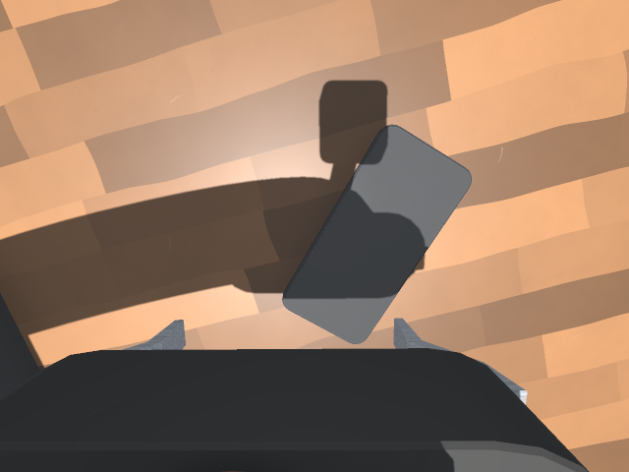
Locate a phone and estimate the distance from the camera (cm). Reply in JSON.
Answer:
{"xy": [375, 234], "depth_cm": 19.3}

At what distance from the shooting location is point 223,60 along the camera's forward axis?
7.11 inches

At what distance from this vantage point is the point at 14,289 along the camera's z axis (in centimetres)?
21.3

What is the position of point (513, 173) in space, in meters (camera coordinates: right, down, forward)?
(0.134, -0.042, 0.193)

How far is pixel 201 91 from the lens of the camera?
0.184 m

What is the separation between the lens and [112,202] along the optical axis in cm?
19.9

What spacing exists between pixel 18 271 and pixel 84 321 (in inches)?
2.27

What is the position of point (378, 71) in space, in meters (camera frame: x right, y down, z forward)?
(0.041, -0.104, 0.181)

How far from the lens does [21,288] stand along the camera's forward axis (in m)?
0.213

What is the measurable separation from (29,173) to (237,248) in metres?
0.149

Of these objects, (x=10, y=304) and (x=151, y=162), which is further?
(x=10, y=304)

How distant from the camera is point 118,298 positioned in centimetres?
21.3

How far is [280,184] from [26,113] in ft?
0.566

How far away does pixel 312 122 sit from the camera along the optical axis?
187mm

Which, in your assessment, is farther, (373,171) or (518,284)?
(518,284)

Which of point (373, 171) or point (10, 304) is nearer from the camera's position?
point (373, 171)

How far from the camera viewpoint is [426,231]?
193mm

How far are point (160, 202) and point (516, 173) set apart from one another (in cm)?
24.3
